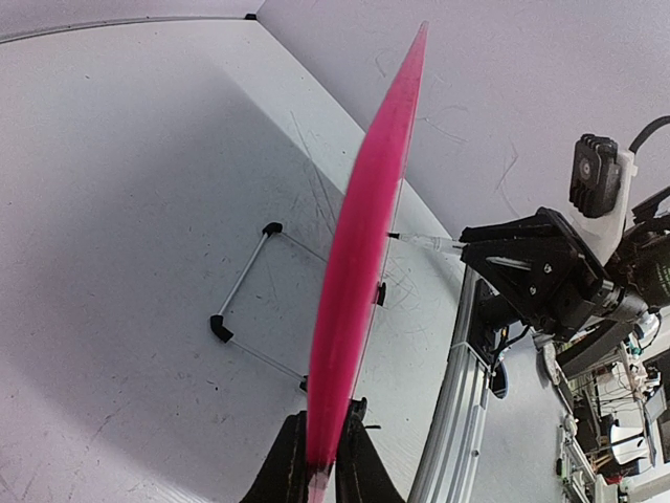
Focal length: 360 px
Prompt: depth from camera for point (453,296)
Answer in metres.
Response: 0.620

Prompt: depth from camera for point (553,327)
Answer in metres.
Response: 0.226

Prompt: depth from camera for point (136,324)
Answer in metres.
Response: 0.250

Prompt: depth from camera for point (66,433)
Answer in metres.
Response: 0.174

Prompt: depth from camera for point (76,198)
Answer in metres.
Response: 0.258

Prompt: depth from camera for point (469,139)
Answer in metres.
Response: 0.658

